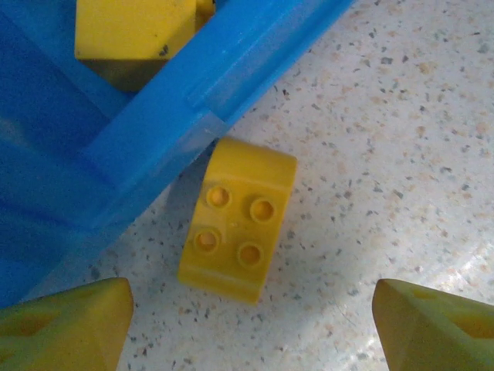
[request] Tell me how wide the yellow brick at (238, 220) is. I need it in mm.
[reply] 31
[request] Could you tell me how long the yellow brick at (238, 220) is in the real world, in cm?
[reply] 6
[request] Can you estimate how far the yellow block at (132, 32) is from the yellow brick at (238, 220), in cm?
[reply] 7
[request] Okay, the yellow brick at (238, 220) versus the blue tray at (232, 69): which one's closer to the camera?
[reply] blue tray
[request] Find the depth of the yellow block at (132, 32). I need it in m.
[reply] 0.09
